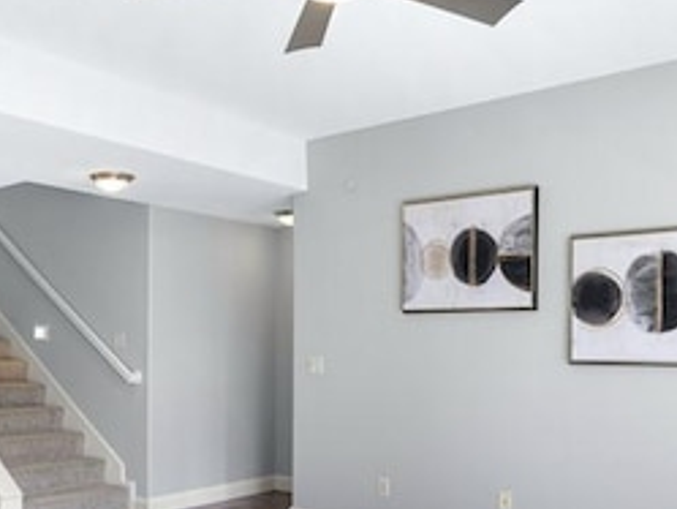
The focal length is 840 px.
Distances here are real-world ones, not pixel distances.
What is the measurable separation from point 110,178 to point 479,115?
2.30 m

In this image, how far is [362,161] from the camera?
577 centimetres

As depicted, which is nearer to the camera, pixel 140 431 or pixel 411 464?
pixel 411 464

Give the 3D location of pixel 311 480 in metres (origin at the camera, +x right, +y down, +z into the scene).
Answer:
(-0.20, 1.58, 5.77)

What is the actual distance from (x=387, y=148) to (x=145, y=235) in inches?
79.4

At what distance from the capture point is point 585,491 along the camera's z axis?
15.6 ft

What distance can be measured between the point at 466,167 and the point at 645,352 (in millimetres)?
1513

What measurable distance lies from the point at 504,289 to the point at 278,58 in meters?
1.89

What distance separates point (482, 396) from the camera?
513 cm

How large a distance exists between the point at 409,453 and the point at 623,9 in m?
2.79

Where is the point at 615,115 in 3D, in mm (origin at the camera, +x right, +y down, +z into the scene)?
(1449, -714, 4866)

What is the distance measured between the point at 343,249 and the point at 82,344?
8.02 ft

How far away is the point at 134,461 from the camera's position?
633cm

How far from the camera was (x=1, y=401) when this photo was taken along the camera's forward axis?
21.6 feet

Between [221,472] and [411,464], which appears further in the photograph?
[221,472]

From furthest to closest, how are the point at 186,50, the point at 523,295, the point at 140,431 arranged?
the point at 140,431 > the point at 523,295 > the point at 186,50

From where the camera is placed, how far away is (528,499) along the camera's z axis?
16.1 ft

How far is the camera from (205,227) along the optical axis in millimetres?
6985

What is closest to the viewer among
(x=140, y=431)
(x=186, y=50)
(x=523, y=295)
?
(x=186, y=50)

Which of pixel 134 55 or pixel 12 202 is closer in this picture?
pixel 134 55

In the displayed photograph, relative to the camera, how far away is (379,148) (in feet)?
18.7

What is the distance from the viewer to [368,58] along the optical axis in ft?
14.6

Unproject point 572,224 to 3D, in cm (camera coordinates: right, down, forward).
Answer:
(127, -14, 494)
